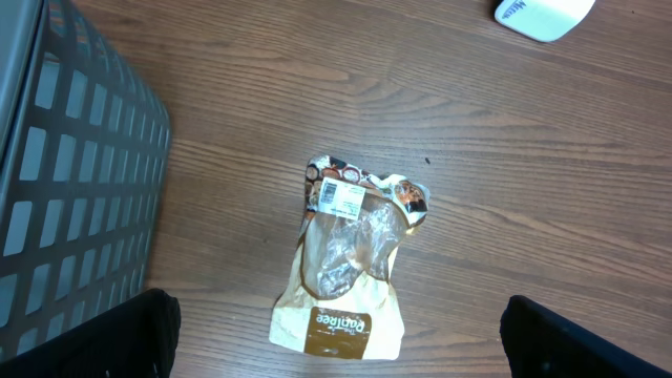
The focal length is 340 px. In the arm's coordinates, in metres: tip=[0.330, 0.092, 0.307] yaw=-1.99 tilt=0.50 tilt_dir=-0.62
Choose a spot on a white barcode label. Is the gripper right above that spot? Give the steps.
White barcode label: at (341, 194)
Spot straight below the gripper: (309, 228)
Error right in the image ≈ 0.034 m
Error up in the image ≈ 0.038 m
Image right, in the arm's axes = (cos(yaw), sin(yaw)) = (cos(-1.99), sin(-1.99)) = (-0.407, -0.913)
Image up, in the arm's axes = (-sin(yaw), cos(yaw)) = (0.913, -0.407)
Move = error right × image right + error up × image up = 0.034 × (-0.407, -0.913) + 0.038 × (0.913, -0.407) = (0.021, -0.047) m
New position = tip + move = (0.330, 0.092) + (0.021, -0.047) = (0.351, 0.045) m
Distance to move = √(0.021² + (-0.047)²) = 0.051 m
Lined up (within 0.02 m)? 0.051 ≥ 0.02, so no
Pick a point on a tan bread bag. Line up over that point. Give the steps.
Tan bread bag: at (337, 316)
Spot straight below the gripper: (309, 228)
Error right in the image ≈ 0.031 m
Error up in the image ≈ -0.096 m
Image right, in the arm's axes = (cos(yaw), sin(yaw)) = (cos(-1.99), sin(-1.99)) = (-0.407, -0.913)
Image up, in the arm's axes = (-sin(yaw), cos(yaw)) = (0.913, -0.407)
Move = error right × image right + error up × image up = 0.031 × (-0.407, -0.913) + (-0.096) × (0.913, -0.407) = (-0.100, 0.011) m
New position = tip + move = (0.330, 0.092) + (-0.100, 0.011) = (0.230, 0.103) m
Distance to move = √((-0.100)² + 0.011²) = 0.101 m
Lined up before the move (within 0.02 m)? 0.101 ≥ 0.02, so no
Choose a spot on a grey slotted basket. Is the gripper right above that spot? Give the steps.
Grey slotted basket: at (85, 125)
Spot straight below the gripper: (309, 228)
Error right in the image ≈ -0.141 m
Error up in the image ≈ 0.076 m
Image right, in the arm's axes = (cos(yaw), sin(yaw)) = (cos(-1.99), sin(-1.99)) = (-0.407, -0.913)
Image up, in the arm's axes = (-sin(yaw), cos(yaw)) = (0.913, -0.407)
Move = error right × image right + error up × image up = -0.141 × (-0.407, -0.913) + 0.076 × (0.913, -0.407) = (0.127, 0.098) m
New position = tip + move = (0.330, 0.092) + (0.127, 0.098) = (0.457, 0.190) m
Distance to move = √(0.127² + 0.098²) = 0.160 m
Lined up (within 0.02 m)? 0.160 ≥ 0.02, so no
